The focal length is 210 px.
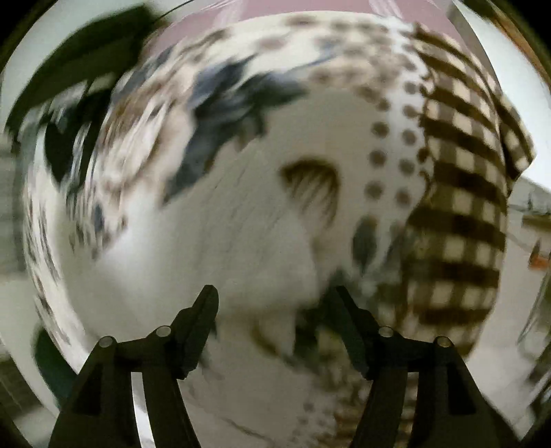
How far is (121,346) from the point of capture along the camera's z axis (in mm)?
57

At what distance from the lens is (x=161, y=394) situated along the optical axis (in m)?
0.04

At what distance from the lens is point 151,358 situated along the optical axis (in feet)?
0.18

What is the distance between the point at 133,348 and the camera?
0.06 metres

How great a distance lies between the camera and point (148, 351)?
2.22 inches

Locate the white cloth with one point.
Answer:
(206, 241)
